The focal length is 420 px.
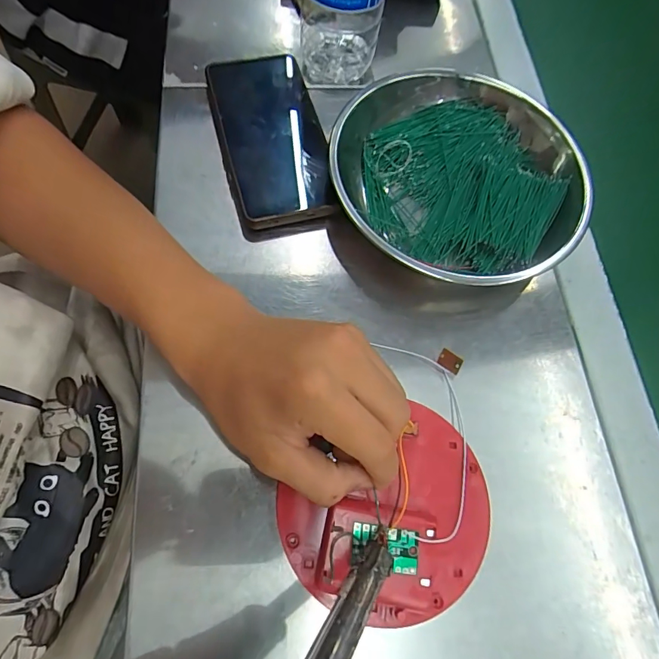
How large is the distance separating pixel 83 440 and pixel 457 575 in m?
0.273

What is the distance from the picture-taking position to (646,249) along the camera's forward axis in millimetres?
1013

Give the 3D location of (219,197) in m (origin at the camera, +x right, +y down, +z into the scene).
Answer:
(-0.085, -0.102, 0.322)

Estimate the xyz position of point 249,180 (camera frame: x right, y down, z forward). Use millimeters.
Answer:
(-60, -111, 312)

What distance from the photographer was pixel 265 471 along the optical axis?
0.210 meters

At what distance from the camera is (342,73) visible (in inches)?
14.84

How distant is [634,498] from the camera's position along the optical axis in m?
0.266

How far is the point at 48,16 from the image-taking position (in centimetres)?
60.0

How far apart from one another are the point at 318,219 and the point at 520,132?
0.613 ft

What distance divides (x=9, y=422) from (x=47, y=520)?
7.4 centimetres

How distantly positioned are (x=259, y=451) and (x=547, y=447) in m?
0.187

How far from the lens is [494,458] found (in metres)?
0.264

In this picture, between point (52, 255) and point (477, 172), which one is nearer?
point (52, 255)

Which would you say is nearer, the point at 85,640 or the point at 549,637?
the point at 549,637

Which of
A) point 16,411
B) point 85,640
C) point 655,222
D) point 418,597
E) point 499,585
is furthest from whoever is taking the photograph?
point 655,222

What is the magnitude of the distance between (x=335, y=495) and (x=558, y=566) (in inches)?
5.89

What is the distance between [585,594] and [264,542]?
0.354 meters

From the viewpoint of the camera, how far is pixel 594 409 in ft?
0.931

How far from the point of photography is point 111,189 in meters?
0.276

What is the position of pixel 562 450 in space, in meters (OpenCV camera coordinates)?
(0.151, 0.079, 0.271)

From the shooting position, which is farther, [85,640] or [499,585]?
[85,640]

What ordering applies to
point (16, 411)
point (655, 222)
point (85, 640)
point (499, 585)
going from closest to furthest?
point (499, 585)
point (16, 411)
point (85, 640)
point (655, 222)

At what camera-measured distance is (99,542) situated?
0.983ft
